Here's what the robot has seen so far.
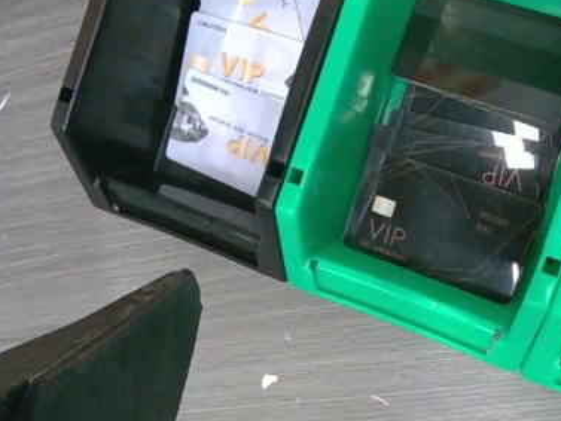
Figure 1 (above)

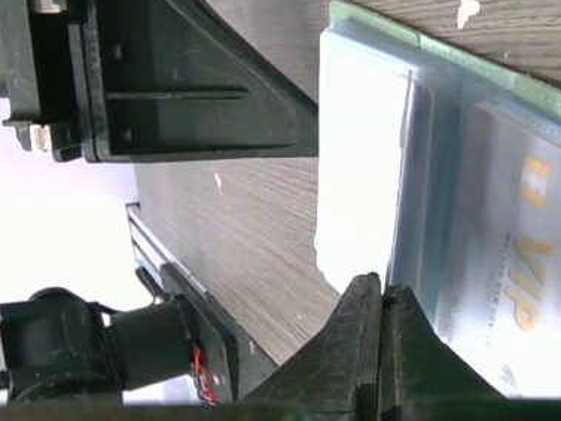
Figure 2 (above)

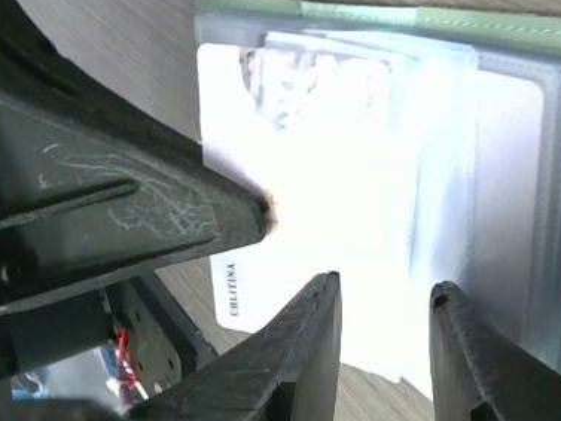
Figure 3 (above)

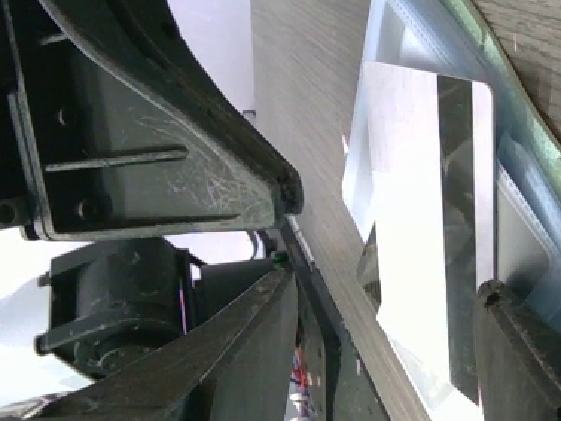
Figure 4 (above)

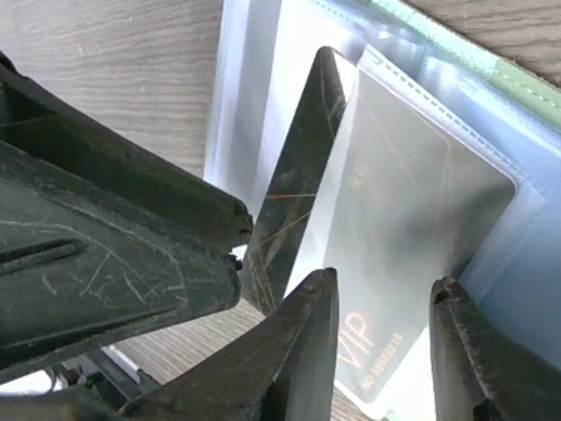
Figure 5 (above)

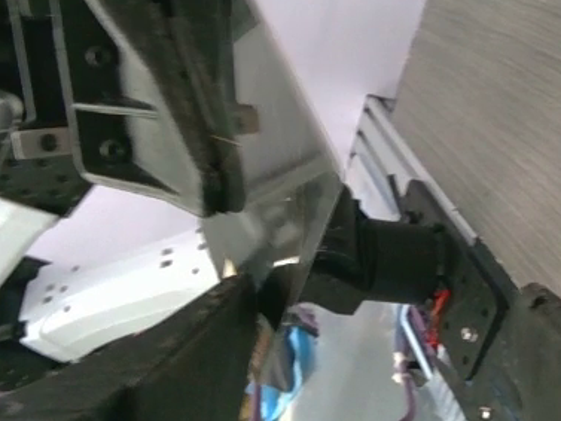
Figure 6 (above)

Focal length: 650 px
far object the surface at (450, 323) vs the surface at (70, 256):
the surface at (70, 256)
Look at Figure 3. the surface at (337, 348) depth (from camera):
0.141 metres
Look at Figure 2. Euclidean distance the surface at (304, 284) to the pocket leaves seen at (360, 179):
0.131 metres
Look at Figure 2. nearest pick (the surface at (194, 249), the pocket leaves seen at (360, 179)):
the pocket leaves seen at (360, 179)
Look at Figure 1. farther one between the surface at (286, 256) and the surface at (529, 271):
the surface at (286, 256)
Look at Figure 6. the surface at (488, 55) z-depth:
0.472 metres
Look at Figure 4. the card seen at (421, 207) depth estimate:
0.161 metres
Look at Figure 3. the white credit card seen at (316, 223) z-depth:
0.177 metres
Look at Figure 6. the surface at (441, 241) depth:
0.472 metres
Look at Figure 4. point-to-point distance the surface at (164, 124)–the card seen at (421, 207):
0.081 metres
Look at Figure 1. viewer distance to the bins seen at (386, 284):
0.296 metres
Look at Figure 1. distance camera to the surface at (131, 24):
0.336 metres
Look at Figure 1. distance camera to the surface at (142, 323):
0.125 metres
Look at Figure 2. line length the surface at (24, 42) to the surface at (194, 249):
0.329 metres
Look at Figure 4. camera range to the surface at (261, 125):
0.606 metres
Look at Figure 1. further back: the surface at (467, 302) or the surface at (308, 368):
the surface at (308, 368)
